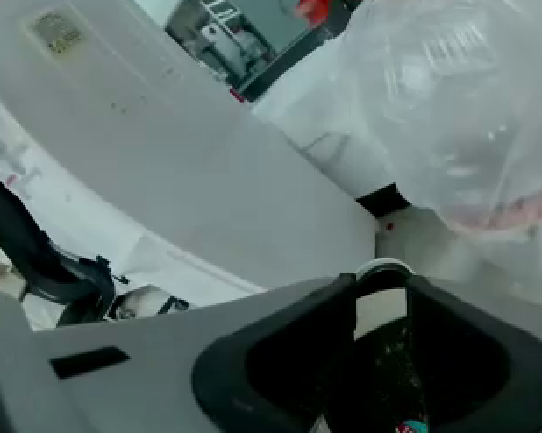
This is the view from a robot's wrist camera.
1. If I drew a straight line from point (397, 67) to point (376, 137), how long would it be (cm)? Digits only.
8.2
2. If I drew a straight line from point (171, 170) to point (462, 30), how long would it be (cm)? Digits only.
37.1
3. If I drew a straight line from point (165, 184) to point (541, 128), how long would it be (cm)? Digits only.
41.6
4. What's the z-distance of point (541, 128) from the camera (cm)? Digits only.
11.9
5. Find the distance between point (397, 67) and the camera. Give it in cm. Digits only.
16.3
